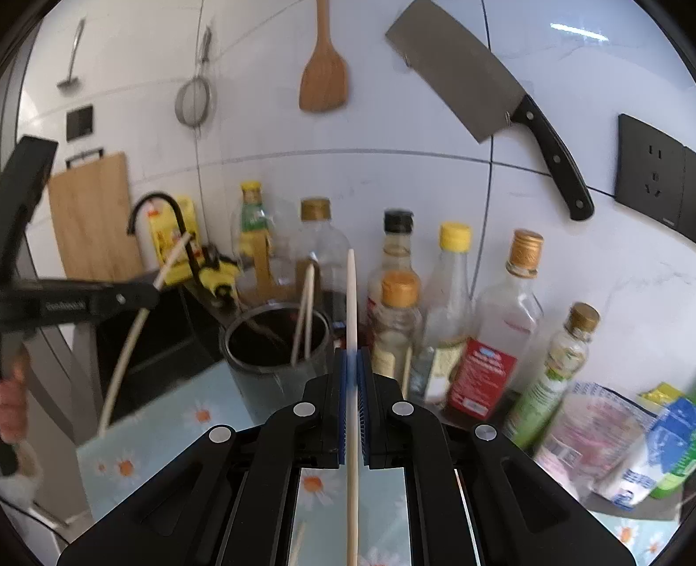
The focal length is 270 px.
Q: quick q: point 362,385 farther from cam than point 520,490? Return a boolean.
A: True
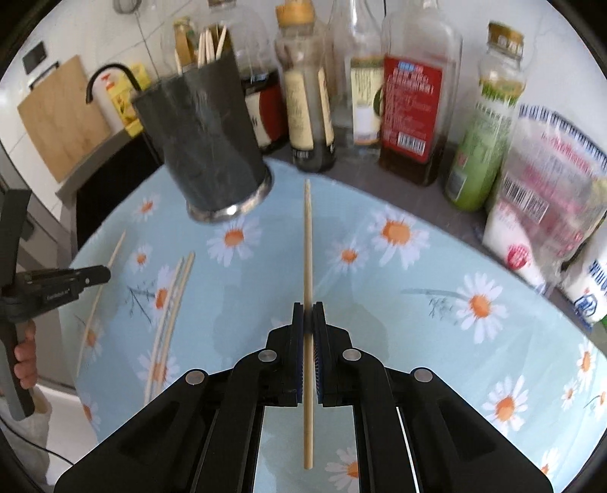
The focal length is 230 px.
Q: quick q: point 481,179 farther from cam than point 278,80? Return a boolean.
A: False
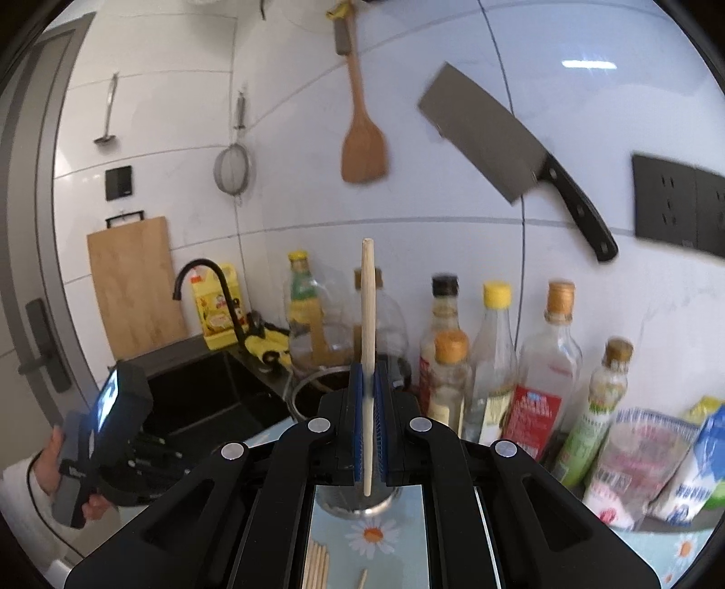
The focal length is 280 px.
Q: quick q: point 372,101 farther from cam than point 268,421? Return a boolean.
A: False
